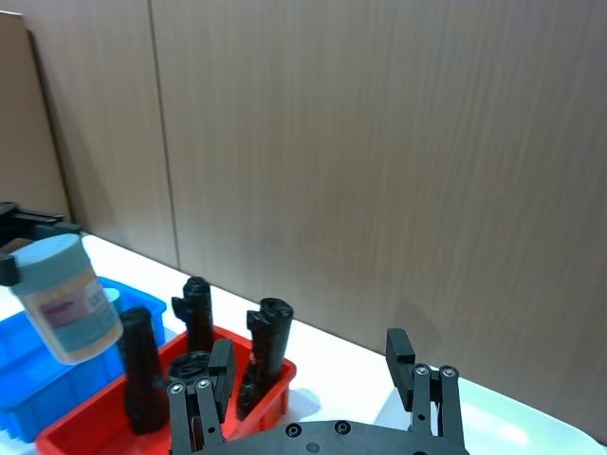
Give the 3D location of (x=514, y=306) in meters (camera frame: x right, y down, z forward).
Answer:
(0.274, 0.101, 0.478)

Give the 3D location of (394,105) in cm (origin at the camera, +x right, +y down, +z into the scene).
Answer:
(11.8, -15.7, 47.6)

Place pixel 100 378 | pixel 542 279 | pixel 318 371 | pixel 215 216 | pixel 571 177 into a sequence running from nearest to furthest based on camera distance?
pixel 571 177
pixel 542 279
pixel 100 378
pixel 318 371
pixel 215 216

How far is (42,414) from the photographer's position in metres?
0.45

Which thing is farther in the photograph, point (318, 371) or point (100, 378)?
point (318, 371)

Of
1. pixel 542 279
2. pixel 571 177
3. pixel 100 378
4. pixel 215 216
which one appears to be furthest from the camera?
pixel 215 216

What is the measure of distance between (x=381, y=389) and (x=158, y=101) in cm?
63.2

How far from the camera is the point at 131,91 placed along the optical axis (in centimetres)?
72.8

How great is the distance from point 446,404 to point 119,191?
88.4 cm

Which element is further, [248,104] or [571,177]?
[248,104]

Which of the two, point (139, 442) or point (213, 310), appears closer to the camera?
point (139, 442)

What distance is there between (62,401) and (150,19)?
609 mm

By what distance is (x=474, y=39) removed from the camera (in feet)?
1.33

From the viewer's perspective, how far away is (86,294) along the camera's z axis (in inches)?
10.04

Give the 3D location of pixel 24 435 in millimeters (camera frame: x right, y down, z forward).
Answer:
(-328, 246, 439)

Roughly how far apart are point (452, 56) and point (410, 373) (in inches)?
15.82

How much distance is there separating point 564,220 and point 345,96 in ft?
1.00

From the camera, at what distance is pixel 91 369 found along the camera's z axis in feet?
1.64

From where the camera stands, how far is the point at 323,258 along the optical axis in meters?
0.62

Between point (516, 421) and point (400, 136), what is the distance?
35.1cm

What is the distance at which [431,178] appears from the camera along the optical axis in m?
0.48

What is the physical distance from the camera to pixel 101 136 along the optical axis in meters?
0.82

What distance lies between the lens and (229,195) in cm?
68.3
